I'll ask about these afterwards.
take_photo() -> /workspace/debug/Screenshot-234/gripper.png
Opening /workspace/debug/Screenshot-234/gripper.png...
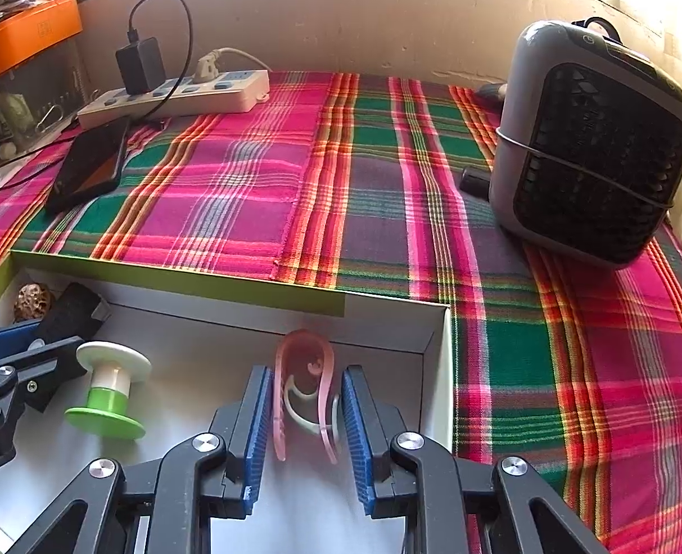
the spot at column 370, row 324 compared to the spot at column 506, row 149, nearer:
the spot at column 370, row 324
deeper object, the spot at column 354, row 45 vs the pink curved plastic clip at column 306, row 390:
the spot at column 354, row 45
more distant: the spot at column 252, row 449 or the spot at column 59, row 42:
the spot at column 59, row 42
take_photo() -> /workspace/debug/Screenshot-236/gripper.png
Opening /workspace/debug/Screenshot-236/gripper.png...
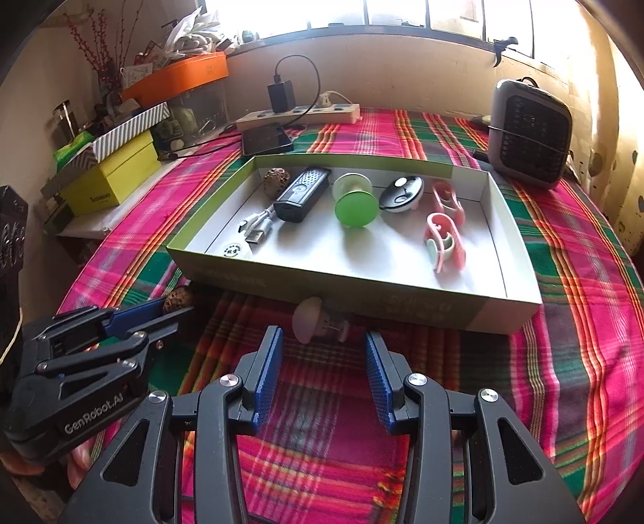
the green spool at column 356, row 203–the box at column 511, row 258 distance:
12.1 cm
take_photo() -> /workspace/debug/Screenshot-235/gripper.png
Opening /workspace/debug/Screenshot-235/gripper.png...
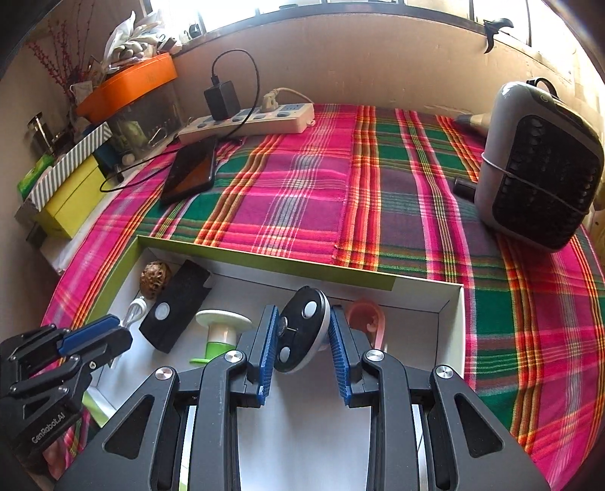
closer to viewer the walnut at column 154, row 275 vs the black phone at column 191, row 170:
the walnut
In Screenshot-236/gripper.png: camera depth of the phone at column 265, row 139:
35.3 cm
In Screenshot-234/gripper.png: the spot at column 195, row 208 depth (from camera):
20.6 cm
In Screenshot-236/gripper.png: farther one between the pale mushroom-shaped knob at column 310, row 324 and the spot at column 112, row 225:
the spot at column 112, row 225
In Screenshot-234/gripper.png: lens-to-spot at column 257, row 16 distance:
36.5 cm
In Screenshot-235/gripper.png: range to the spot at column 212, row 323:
11.9 cm
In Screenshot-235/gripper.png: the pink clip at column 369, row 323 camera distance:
11.5 cm
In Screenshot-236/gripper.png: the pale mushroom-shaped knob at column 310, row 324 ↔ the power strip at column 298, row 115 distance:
42.9 cm
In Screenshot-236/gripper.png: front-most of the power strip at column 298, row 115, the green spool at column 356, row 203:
the green spool
